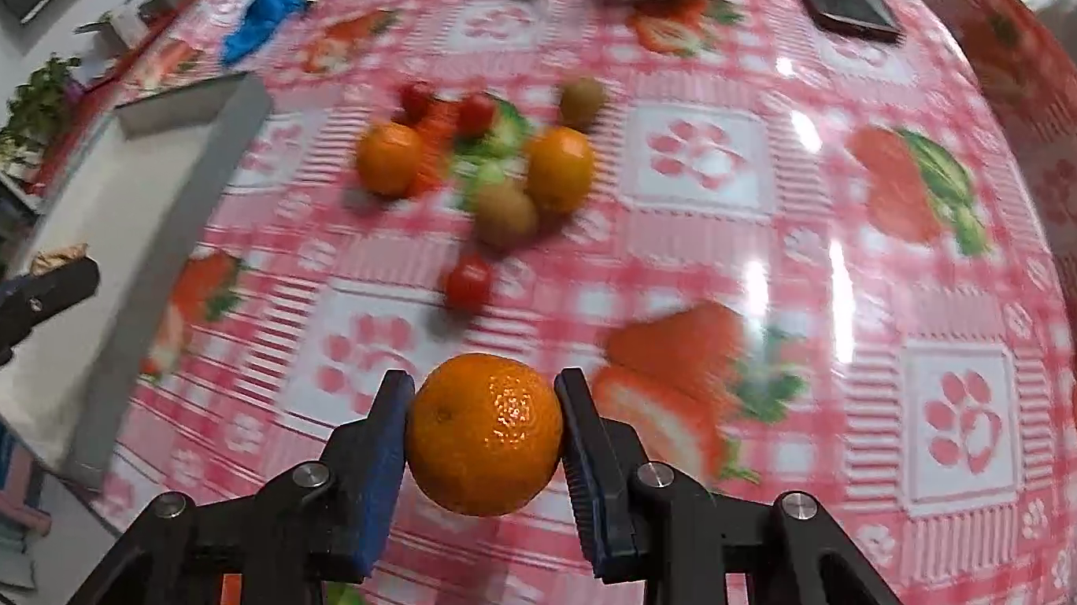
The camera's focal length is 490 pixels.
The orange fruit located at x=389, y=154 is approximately 3.1 centimeters in width.
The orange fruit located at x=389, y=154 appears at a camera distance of 21.8 centimeters.
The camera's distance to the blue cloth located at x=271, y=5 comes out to 39.1 centimeters.
